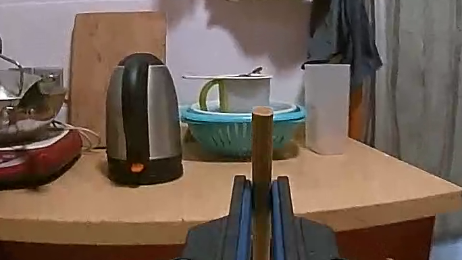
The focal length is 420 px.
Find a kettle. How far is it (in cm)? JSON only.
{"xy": [144, 143], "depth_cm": 70.2}
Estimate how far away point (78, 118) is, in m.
1.002
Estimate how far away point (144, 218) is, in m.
0.560
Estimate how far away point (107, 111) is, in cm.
71.1
